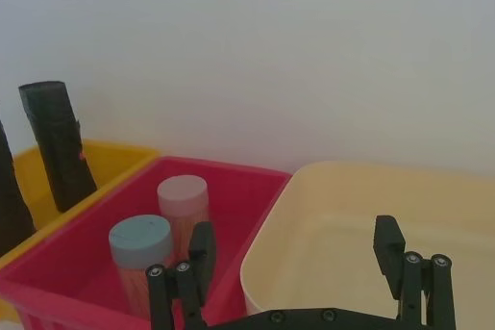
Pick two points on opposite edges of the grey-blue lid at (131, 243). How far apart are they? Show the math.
Real size ≈ 4.7 cm
Edge pixels: (110, 248), (170, 236)
Size in the image = sqrt((170 - 110)^2 + (248 - 236)^2) = 61 px
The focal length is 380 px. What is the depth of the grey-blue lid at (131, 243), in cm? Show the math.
Depth = focal length * real size / size in the image = 380 * 4.7 / 61 = 29.3 cm
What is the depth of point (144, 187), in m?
0.44
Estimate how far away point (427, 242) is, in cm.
43.0
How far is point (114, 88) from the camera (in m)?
0.52
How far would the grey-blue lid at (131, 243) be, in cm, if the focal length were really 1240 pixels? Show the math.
Depth = focal length * real size / size in the image = 1240 * 4.7 / 61 = 95.5 cm
